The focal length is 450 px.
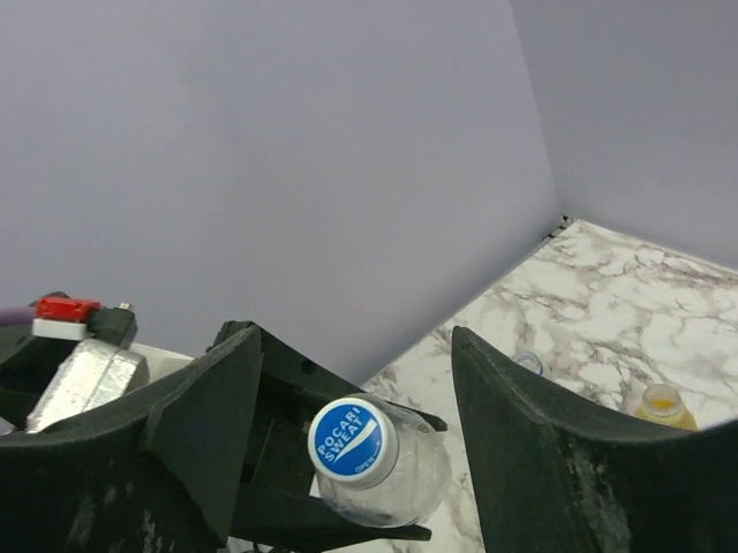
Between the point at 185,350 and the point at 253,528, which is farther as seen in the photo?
the point at 185,350

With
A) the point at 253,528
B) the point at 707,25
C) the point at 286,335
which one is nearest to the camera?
the point at 253,528

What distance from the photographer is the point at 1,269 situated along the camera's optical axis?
51.6cm

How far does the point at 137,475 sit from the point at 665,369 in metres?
0.68

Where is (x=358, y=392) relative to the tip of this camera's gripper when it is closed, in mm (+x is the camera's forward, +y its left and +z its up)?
(92, 2, -40)

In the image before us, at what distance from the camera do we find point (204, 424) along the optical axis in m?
0.10

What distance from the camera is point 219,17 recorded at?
521 millimetres

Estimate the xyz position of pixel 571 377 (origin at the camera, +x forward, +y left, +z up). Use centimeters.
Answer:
(64.6, -28.6, -14.0)

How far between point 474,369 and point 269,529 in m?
0.14

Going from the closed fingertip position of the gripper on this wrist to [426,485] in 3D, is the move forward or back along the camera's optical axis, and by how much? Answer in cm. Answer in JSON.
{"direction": "forward", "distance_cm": 5.0}

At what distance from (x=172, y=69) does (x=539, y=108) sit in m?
0.59

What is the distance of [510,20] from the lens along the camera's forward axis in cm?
70.2

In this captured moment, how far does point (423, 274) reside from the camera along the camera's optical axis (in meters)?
0.81

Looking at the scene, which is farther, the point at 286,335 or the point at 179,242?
the point at 286,335

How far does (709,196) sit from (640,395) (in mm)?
299

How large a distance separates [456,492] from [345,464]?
50.7 cm

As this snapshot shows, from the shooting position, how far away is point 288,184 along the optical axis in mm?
635

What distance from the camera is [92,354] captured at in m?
0.16

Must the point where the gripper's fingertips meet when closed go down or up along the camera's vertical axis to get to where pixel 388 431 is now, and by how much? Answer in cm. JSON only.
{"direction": "down", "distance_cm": 3.4}

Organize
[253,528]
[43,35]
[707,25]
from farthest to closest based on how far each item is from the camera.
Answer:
[707,25], [43,35], [253,528]

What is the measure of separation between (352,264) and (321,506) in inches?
21.34

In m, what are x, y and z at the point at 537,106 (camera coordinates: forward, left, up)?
(0.787, -0.290, 0.304)

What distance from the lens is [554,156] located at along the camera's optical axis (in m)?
0.83

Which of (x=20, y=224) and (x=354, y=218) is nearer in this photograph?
(x=20, y=224)

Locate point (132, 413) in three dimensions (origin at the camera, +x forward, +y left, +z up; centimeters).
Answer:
(8.1, 4.4, -2.4)

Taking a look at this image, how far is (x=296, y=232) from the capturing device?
2.192ft

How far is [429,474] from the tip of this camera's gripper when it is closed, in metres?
0.09
